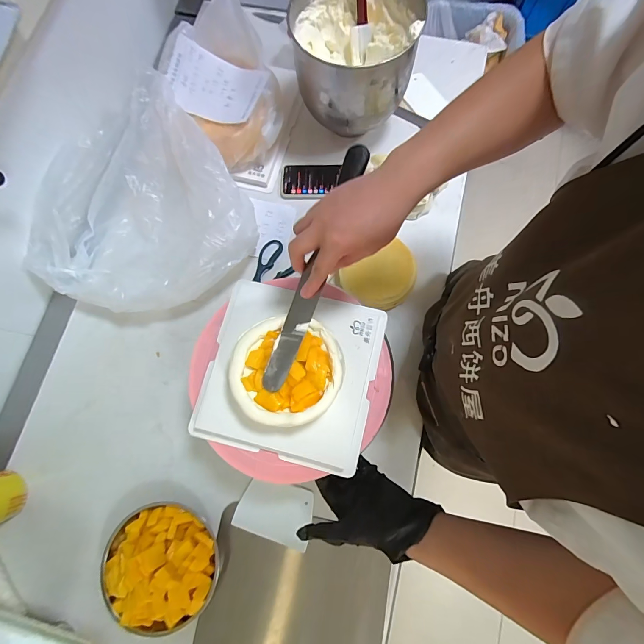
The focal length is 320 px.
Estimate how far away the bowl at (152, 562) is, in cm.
52.2
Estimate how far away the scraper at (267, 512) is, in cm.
56.0
